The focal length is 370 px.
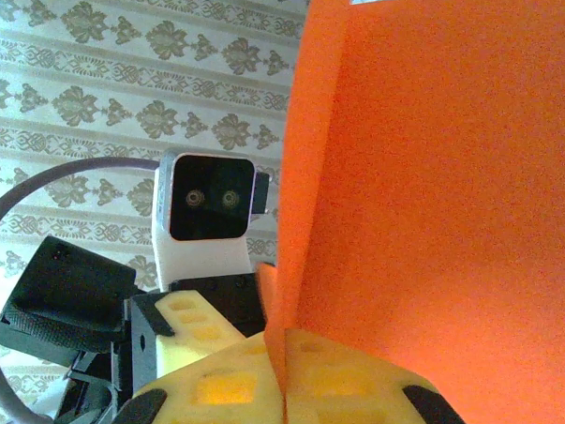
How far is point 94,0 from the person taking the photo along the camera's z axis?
613mm

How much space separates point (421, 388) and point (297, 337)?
3.0 centimetres

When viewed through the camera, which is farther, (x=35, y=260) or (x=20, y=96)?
(x=20, y=96)

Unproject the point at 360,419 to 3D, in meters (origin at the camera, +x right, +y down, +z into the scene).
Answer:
(0.013, 0.034, 0.060)

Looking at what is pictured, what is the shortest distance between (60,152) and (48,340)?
1.713 feet

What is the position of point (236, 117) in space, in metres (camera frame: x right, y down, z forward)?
(-0.087, -0.178, 0.687)

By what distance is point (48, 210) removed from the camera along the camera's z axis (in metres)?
0.620

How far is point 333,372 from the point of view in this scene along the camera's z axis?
0.070 meters

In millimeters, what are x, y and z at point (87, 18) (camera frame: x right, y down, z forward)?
(-335, -332, 613)

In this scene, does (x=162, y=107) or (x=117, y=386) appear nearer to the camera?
(x=117, y=386)

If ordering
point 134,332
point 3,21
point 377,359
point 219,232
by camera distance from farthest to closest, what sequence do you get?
point 3,21
point 219,232
point 134,332
point 377,359

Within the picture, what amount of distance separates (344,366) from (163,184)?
0.430ft

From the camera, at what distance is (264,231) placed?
2.335ft

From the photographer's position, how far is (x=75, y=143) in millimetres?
627

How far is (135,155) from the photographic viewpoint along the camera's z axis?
2.140 ft

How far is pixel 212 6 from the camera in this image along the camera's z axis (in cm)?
65.8

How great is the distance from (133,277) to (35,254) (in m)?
0.057

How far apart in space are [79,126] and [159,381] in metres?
0.674

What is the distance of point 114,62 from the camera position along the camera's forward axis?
630 mm

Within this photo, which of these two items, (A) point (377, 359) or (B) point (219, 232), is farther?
(B) point (219, 232)

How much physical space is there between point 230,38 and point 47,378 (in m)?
0.669

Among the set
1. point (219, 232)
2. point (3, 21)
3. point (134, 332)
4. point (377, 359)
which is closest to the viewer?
point (377, 359)

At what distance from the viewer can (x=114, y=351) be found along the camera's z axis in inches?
6.31
